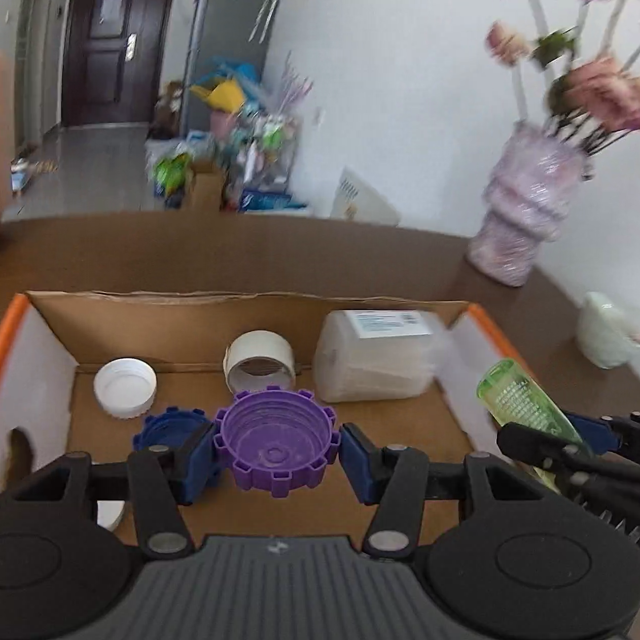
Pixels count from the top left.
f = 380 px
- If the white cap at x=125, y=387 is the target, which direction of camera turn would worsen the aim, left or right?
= right
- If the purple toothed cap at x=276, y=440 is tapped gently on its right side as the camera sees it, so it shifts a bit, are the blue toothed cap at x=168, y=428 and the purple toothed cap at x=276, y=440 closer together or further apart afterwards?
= closer together
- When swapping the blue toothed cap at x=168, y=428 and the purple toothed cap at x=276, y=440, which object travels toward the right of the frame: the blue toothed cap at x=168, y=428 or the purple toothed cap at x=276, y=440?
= the blue toothed cap
